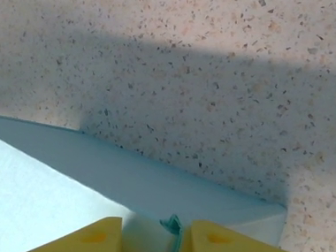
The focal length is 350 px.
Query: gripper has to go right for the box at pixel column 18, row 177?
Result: No.
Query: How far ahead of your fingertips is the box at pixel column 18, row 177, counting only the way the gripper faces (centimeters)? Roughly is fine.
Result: 3 cm.
